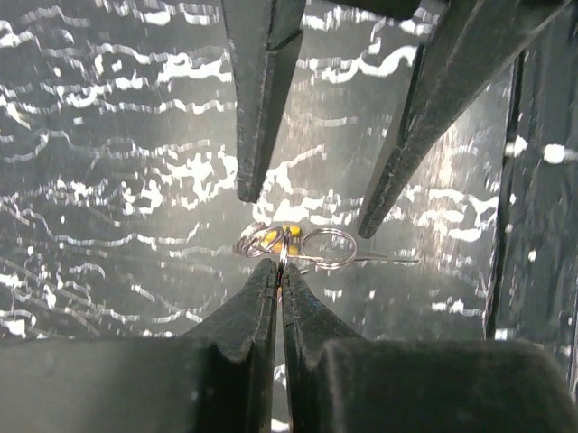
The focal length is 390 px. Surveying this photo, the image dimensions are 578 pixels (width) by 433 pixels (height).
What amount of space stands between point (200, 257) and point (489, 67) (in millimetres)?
320

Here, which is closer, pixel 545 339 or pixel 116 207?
pixel 545 339

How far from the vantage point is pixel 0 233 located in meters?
0.404

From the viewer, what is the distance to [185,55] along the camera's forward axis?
0.386 meters

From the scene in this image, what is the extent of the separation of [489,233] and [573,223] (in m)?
0.069

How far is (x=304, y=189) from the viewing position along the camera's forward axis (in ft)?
1.193

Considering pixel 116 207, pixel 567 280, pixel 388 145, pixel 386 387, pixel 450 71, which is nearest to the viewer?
pixel 386 387

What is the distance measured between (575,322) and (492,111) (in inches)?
7.62

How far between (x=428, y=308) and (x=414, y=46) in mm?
237

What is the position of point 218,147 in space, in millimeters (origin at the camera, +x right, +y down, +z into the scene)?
(-68, -66, 377)

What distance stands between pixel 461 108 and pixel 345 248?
0.861ft

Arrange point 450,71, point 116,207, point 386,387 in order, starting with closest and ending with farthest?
point 386,387 < point 450,71 < point 116,207

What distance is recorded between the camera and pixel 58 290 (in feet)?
1.285

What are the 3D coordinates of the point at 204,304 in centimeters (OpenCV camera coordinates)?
(-8.0, 8.4, 37.1)

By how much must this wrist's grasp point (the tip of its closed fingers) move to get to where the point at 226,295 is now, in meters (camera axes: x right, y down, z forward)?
(-0.055, 0.056, 0.219)

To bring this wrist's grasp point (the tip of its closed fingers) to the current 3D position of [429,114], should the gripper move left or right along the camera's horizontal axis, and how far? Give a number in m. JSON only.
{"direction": "right", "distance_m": 0.040}

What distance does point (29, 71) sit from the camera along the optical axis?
41.0cm

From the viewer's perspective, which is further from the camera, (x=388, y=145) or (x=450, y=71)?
(x=388, y=145)

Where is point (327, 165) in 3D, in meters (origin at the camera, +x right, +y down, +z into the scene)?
(0.035, -0.047, 0.362)

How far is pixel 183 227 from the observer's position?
14.86 inches

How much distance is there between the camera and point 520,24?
0.276 feet

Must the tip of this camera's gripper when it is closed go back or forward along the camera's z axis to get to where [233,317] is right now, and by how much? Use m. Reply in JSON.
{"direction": "back", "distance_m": 0.061}

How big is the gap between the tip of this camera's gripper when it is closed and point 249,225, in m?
0.222

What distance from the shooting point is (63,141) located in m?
0.400

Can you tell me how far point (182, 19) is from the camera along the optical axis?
15.31 inches

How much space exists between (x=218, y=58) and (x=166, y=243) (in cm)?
18.8

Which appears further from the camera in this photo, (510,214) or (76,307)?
(76,307)
